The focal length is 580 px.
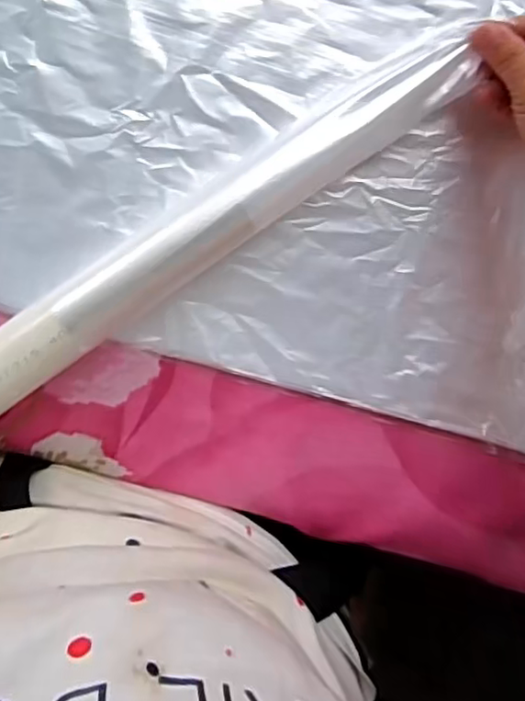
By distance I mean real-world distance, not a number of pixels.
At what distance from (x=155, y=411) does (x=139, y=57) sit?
0.216 meters

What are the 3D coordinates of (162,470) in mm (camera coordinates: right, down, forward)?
(-64, 69, 382)

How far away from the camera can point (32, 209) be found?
32.8 centimetres

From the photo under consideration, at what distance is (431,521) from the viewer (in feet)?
1.350

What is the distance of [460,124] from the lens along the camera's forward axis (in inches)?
14.25

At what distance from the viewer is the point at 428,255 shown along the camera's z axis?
0.378m

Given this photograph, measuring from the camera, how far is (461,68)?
1.088ft

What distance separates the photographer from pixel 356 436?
0.397 meters

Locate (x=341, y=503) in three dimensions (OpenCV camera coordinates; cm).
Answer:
(4.5, 8.7, 40.4)

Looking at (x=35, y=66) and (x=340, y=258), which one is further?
(x=340, y=258)

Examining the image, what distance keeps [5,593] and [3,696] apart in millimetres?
41

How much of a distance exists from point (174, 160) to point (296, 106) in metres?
0.081

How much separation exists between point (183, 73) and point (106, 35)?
0.052m

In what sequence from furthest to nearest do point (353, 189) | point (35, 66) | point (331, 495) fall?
point (331, 495), point (353, 189), point (35, 66)

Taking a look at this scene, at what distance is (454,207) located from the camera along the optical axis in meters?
0.374

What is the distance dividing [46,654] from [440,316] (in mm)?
274

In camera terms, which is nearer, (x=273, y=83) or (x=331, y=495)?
(x=273, y=83)

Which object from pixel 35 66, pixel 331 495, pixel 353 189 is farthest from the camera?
pixel 331 495

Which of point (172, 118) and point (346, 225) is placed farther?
point (346, 225)

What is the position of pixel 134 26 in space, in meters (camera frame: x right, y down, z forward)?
(-0.075, -0.193, 0.309)

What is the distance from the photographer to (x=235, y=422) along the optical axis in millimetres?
379

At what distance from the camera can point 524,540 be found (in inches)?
17.05

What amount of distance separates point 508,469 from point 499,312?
0.096 metres
